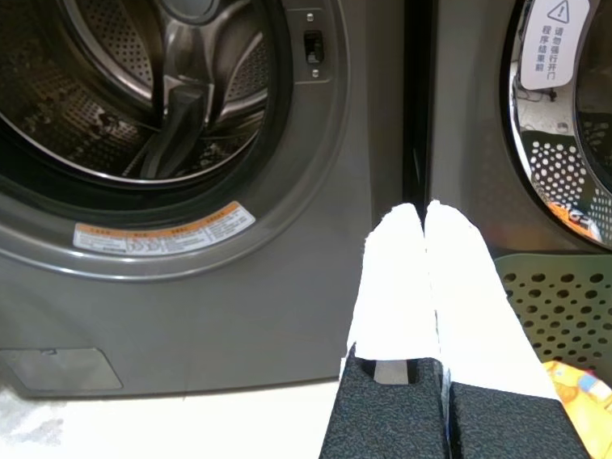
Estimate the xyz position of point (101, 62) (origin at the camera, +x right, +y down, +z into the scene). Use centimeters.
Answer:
(-41.0, -33.8, 113.1)

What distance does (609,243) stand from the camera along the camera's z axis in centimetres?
62.8

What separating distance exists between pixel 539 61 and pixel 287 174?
329 mm

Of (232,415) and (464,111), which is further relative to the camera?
(232,415)

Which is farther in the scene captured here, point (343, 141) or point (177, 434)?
point (177, 434)

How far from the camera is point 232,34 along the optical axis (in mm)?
1092

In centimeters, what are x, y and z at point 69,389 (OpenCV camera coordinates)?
(-39.6, 27.3, 93.9)

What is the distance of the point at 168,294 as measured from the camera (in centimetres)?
76.8

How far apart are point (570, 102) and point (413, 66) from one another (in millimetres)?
176

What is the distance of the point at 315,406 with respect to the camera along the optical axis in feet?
2.943

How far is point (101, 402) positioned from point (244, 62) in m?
0.704

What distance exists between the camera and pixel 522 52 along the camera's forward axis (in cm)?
50.3

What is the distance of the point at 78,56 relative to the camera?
1.100m

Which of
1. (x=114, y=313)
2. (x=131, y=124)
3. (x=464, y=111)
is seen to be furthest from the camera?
(x=131, y=124)

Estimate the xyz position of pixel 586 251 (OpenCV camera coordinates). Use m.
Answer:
(0.370, 0.029, 0.650)

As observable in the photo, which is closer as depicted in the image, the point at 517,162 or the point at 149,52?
the point at 517,162

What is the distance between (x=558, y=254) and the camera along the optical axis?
660mm

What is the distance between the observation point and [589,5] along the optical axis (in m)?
0.463

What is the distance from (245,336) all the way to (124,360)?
20.0cm

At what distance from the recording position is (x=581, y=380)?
2.382 feet

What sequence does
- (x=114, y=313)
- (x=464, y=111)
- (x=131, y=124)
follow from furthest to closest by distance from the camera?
(x=131, y=124) > (x=114, y=313) > (x=464, y=111)

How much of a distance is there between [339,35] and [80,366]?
668 millimetres

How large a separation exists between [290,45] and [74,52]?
2.228 ft
